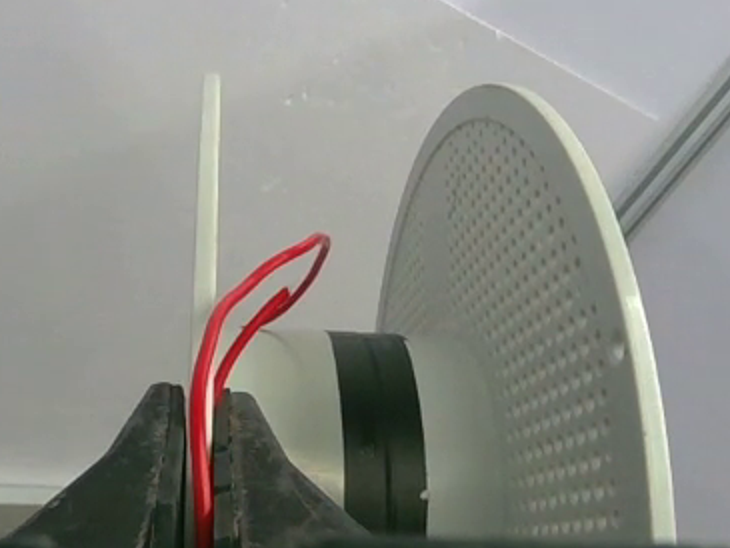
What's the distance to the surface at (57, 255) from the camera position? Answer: 68.4 centimeters
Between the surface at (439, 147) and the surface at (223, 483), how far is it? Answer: 13.9 centimeters
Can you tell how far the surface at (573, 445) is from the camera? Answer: 15.0 centimeters
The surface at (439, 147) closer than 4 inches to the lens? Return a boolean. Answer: False
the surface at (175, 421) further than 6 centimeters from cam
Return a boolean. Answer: True
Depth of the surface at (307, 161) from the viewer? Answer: 75.7 centimeters
